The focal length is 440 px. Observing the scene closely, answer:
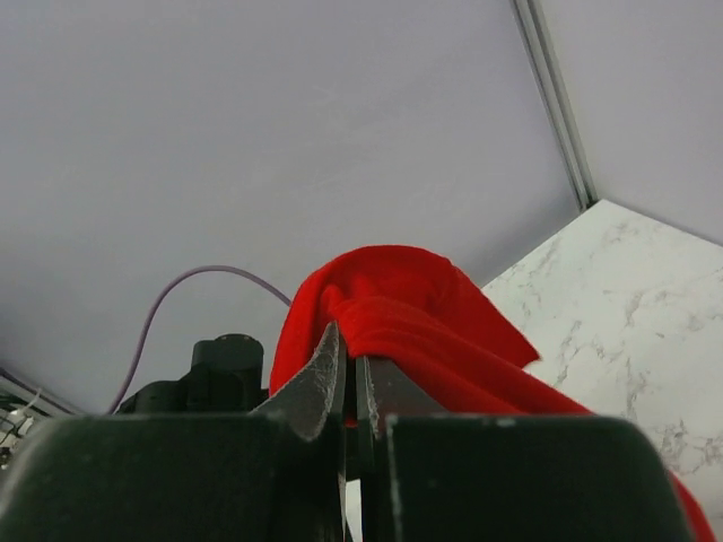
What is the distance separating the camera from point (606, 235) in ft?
2.582

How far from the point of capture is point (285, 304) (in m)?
0.815

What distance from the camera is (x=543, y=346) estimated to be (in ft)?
2.296

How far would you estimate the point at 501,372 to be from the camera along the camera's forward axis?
0.134 meters

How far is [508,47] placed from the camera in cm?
71.3

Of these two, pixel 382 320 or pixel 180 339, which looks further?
pixel 180 339

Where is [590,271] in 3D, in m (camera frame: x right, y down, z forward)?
(0.395, -0.001, 0.751)

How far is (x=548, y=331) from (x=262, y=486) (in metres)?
0.755

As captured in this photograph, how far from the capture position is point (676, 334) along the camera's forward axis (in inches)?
23.68

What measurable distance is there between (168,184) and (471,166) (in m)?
0.510

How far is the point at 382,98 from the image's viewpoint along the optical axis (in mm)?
693

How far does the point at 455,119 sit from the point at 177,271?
53.0 cm

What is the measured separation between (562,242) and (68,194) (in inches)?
32.60

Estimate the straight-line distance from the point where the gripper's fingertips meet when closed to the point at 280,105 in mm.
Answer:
584

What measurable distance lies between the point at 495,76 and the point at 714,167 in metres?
0.343

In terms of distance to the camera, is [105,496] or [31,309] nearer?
[105,496]

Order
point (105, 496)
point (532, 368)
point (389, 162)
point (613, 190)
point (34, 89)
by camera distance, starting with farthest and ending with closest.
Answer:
1. point (613, 190)
2. point (389, 162)
3. point (532, 368)
4. point (34, 89)
5. point (105, 496)

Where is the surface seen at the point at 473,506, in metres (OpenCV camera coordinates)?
(0.008, 0.016, 0.030)

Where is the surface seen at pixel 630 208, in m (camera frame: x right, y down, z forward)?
(0.494, -0.116, 0.795)

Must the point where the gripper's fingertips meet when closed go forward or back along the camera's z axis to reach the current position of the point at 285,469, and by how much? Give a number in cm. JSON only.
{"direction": "back", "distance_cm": 11.0}

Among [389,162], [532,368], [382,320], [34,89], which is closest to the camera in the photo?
[382,320]

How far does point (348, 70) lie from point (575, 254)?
1.663ft

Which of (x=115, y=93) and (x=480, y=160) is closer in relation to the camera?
(x=115, y=93)

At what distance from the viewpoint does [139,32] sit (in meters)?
0.565

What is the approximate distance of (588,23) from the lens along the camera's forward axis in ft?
1.987

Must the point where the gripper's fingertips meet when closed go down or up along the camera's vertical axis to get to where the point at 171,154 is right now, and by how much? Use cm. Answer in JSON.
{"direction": "up", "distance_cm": 19.4}

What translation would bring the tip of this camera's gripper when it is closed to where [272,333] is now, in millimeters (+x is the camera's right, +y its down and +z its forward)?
(-162, 96, 690)
